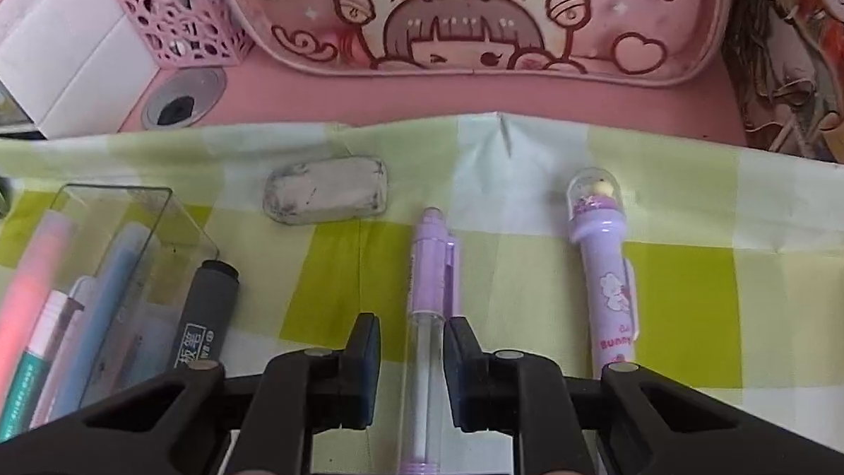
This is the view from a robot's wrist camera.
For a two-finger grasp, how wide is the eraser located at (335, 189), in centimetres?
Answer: about 2.6 cm
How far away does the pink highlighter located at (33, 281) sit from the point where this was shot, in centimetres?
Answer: about 17.4 cm
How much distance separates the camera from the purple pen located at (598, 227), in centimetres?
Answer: about 17.1 cm
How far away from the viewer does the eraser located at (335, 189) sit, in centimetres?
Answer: about 21.2 cm
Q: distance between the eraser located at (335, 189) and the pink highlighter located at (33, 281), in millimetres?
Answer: about 134 mm
